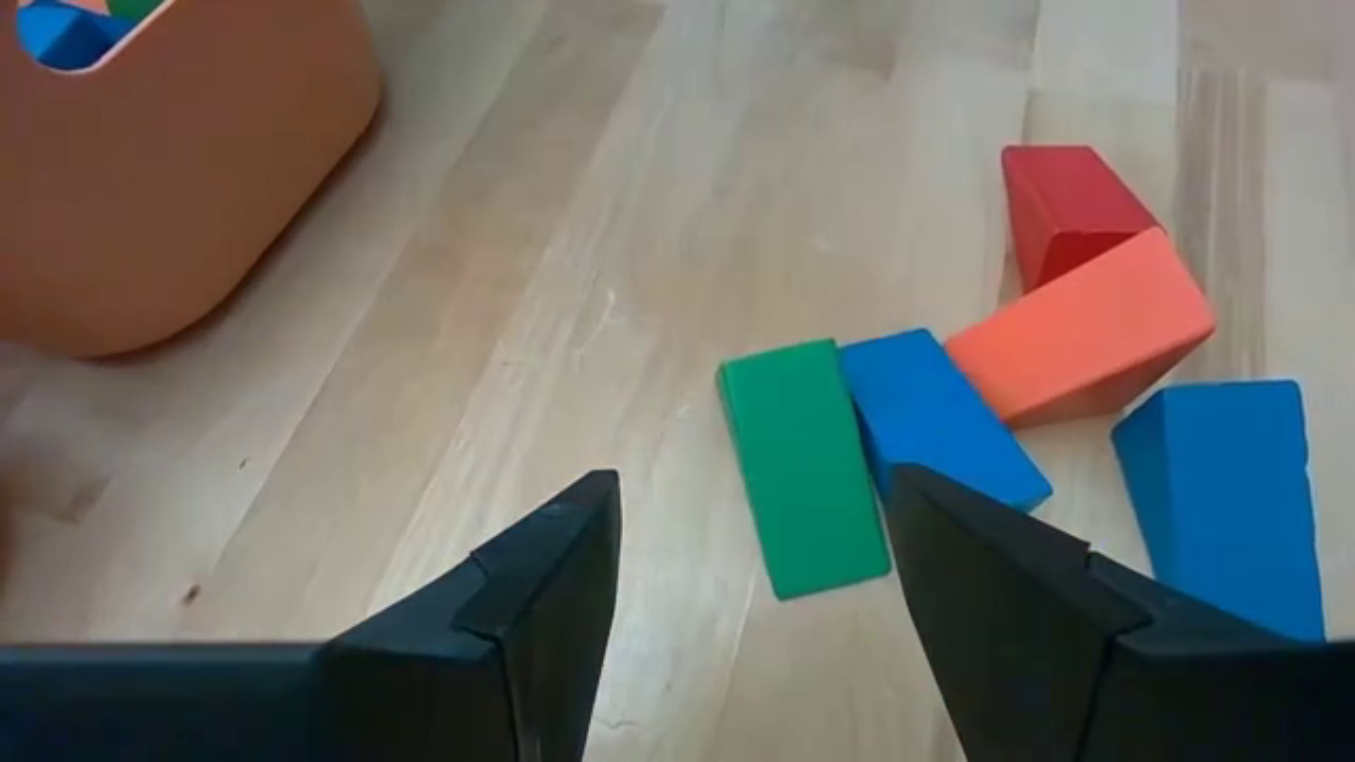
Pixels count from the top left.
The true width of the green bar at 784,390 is 0.030 metres.
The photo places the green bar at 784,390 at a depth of 0.173 metres.
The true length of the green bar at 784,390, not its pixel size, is 0.061 metres.
